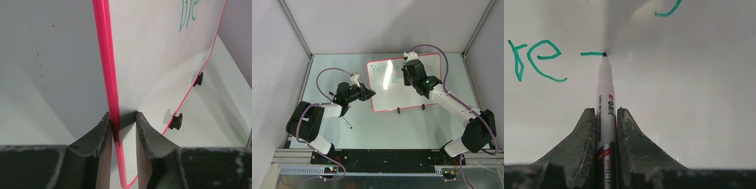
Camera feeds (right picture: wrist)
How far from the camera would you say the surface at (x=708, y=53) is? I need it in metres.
0.191 metres
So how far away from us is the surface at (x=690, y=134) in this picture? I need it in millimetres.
244 millimetres
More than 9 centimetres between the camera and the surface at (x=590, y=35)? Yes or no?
Yes
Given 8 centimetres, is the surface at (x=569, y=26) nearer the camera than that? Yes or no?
No
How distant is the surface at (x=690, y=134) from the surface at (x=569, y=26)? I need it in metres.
0.133 metres
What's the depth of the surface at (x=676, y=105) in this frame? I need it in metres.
0.223 metres
